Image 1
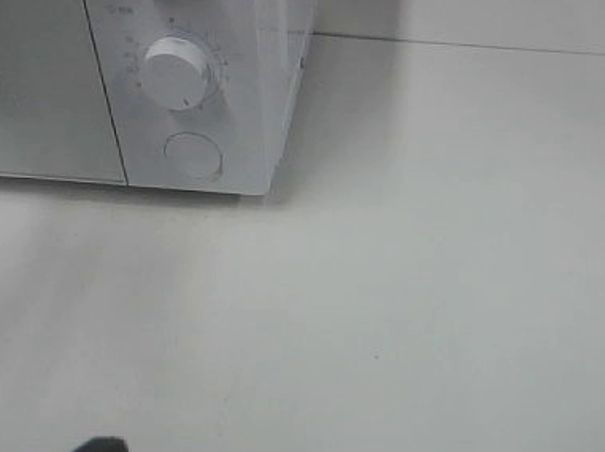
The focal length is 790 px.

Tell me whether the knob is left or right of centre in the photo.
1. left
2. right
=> 1.
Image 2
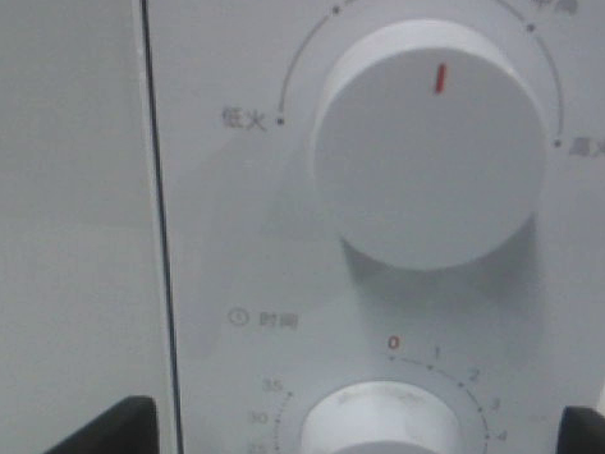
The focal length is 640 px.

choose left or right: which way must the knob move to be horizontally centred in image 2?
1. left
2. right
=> 1.
